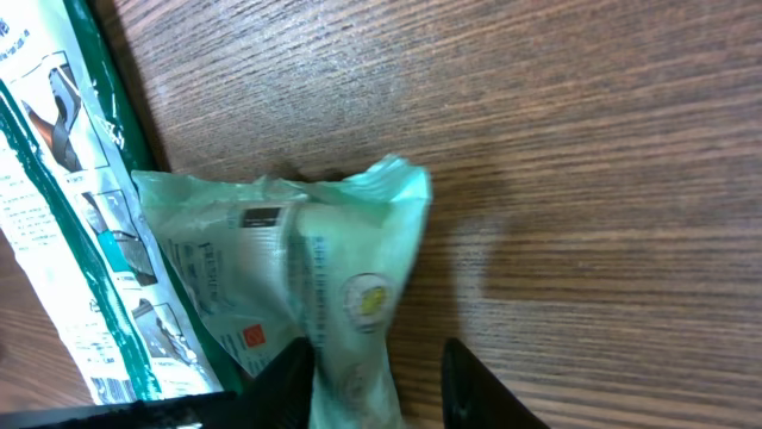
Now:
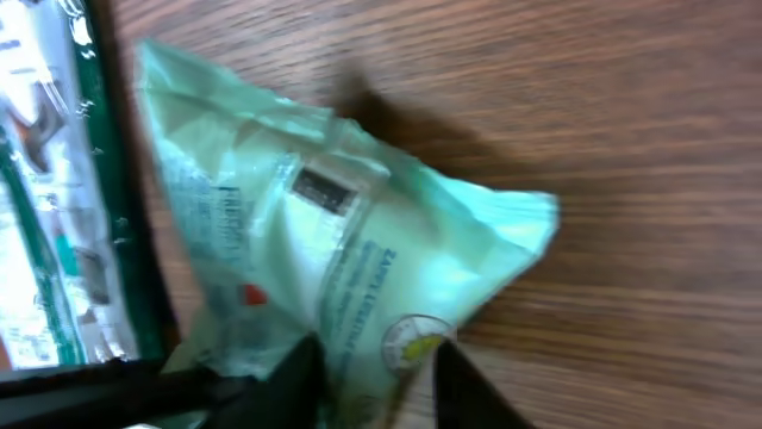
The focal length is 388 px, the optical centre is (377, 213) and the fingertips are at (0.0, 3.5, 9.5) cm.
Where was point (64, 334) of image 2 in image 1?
[126, 337]
